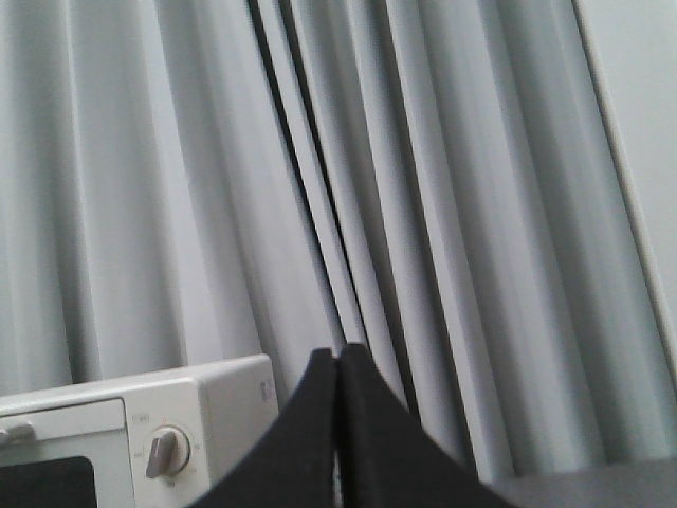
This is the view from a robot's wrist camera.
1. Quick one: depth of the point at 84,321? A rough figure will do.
around 754 mm
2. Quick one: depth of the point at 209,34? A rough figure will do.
around 813 mm
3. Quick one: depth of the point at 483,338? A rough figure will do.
around 703 mm
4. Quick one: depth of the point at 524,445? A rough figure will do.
around 685 mm
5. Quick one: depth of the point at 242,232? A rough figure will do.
around 771 mm
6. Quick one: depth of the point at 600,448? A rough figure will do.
around 665 mm
